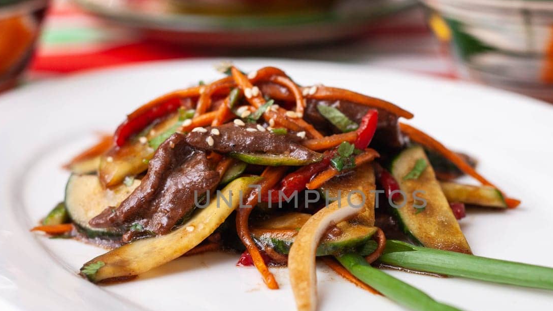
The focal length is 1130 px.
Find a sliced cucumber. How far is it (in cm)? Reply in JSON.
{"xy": [169, 243], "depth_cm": 32.8}
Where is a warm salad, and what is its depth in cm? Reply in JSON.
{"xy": [300, 197], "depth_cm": 34.7}
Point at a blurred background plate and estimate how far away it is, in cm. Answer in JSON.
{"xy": [238, 28], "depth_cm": 46.3}
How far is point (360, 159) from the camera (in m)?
0.346
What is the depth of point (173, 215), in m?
0.336
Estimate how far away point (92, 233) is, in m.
0.338
